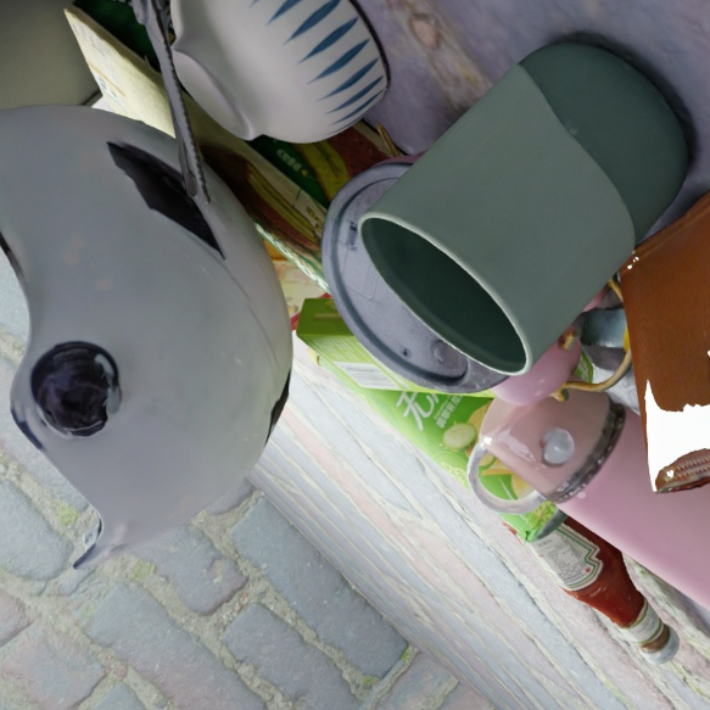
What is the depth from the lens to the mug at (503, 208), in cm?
42.9
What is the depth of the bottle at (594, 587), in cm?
89.7
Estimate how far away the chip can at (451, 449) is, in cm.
80.9
